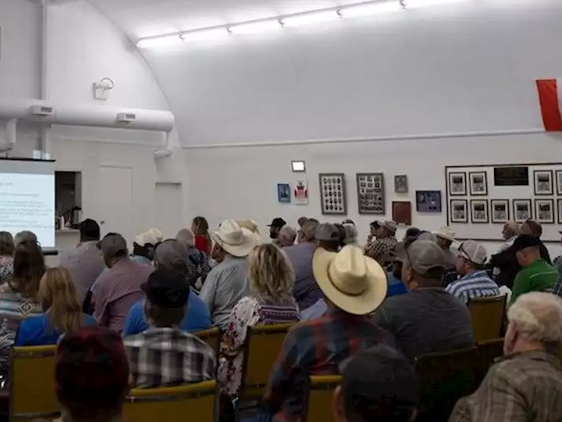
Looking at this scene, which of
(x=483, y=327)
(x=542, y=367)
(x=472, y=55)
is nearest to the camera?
(x=542, y=367)

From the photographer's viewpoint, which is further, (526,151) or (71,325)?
(526,151)

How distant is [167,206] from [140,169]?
92cm

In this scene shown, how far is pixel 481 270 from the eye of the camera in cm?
630

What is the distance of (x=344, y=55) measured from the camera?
12500 millimetres

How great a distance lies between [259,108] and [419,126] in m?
2.89

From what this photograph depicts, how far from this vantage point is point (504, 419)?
2.76 m

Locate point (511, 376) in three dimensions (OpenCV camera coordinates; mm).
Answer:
(751, 538, 2894)

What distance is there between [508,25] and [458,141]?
2.01m

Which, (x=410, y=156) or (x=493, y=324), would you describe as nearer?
(x=493, y=324)

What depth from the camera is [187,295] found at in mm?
3635

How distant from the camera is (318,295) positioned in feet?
21.9

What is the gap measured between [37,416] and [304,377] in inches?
57.9

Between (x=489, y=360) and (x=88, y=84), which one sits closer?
(x=489, y=360)

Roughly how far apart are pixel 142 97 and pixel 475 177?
614cm

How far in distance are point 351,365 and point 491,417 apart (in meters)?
0.85

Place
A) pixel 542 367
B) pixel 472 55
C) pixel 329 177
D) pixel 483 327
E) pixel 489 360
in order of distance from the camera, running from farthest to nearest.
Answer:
pixel 329 177, pixel 472 55, pixel 483 327, pixel 489 360, pixel 542 367

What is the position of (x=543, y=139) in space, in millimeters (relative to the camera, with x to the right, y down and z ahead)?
(3363, -914, 11318)

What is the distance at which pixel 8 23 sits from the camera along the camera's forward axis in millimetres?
13640

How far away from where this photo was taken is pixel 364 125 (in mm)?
13048

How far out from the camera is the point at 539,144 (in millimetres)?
11361

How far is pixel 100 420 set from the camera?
2.18 m

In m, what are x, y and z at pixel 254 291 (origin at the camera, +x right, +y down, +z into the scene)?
(-0.14, 0.44, 4.95)
